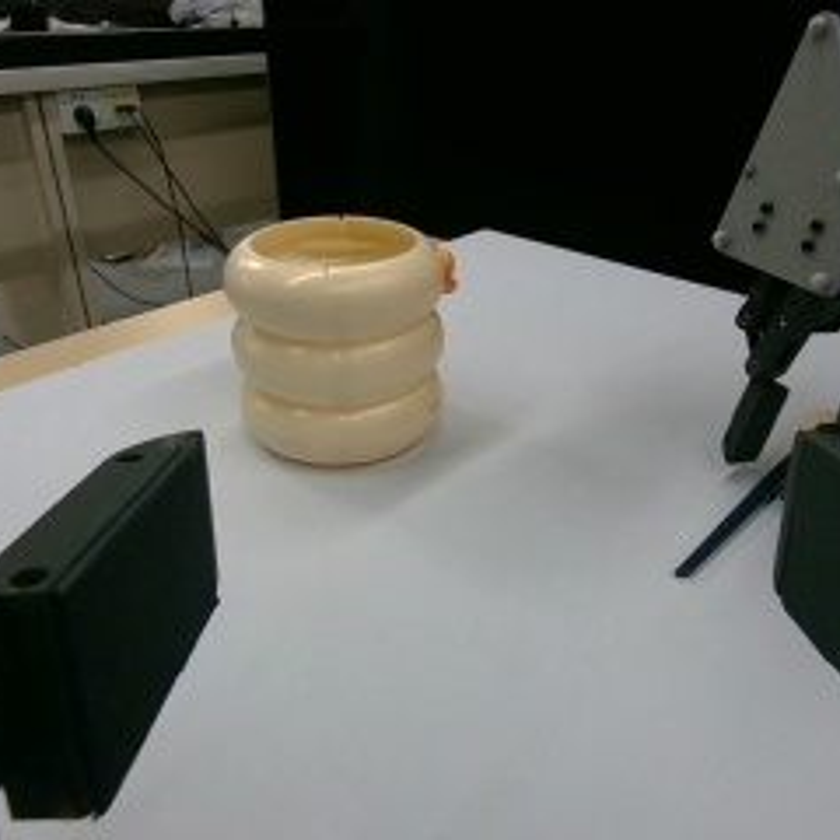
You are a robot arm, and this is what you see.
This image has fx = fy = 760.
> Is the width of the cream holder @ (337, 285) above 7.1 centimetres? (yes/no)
yes
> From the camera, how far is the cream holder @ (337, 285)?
0.320 metres
